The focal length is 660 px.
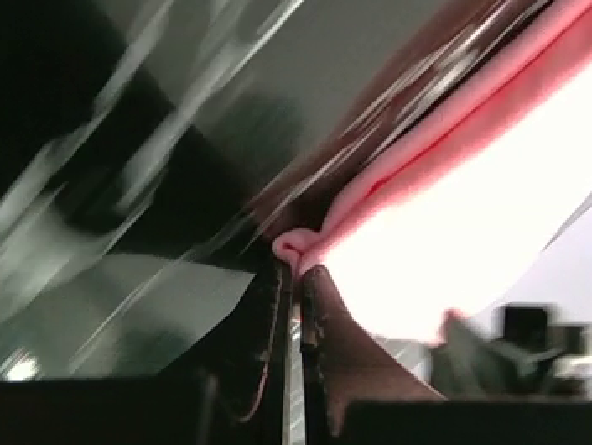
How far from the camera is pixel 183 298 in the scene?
0.131m

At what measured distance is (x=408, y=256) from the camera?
0.177m

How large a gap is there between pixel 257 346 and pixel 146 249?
2.5 centimetres

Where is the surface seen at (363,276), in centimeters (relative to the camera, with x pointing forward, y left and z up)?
(16.6, -1.7, -1.3)

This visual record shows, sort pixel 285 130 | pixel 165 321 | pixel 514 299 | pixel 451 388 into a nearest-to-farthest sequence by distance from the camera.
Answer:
1. pixel 285 130
2. pixel 165 321
3. pixel 451 388
4. pixel 514 299

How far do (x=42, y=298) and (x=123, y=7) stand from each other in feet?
0.160

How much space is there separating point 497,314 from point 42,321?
1.360 ft

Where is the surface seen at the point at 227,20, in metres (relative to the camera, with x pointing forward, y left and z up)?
(0.075, 0.008, 0.023)

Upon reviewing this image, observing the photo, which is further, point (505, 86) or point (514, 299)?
point (514, 299)

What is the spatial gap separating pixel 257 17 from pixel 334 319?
0.051 metres

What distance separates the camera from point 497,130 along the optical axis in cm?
14.2

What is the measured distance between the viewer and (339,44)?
9.6cm

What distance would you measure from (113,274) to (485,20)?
0.083 m

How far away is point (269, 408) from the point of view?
0.074 meters

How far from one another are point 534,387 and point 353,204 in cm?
29.8

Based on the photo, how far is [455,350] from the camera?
348 mm

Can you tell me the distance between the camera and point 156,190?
9.3 centimetres

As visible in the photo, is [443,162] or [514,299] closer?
[443,162]

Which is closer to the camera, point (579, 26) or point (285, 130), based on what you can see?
point (285, 130)

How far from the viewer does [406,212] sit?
14.7 centimetres

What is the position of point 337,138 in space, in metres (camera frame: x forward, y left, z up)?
(0.121, -0.008, 0.016)

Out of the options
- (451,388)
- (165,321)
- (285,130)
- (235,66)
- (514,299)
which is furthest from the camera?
(514,299)

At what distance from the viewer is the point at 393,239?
6.22 inches
